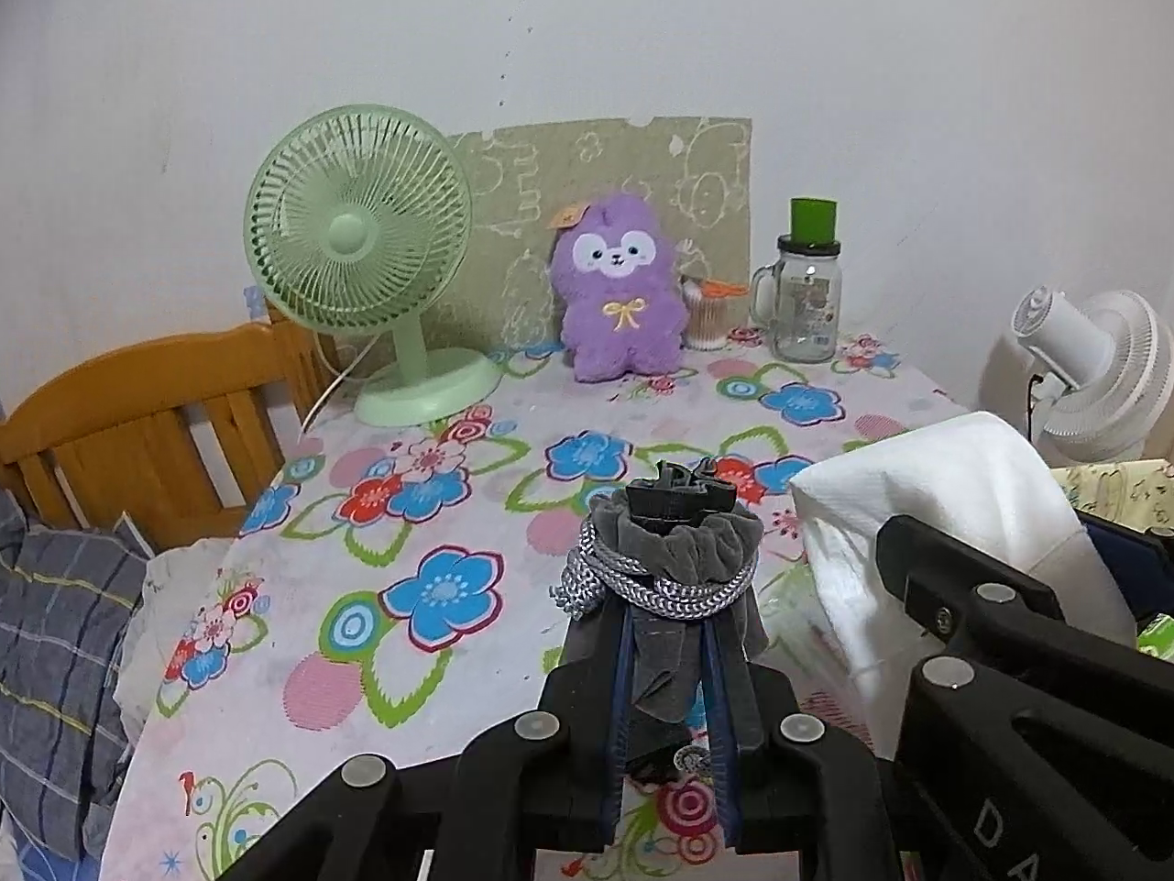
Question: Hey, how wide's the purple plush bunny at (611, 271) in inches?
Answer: 4.9

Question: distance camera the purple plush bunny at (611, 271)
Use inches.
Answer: 22.6

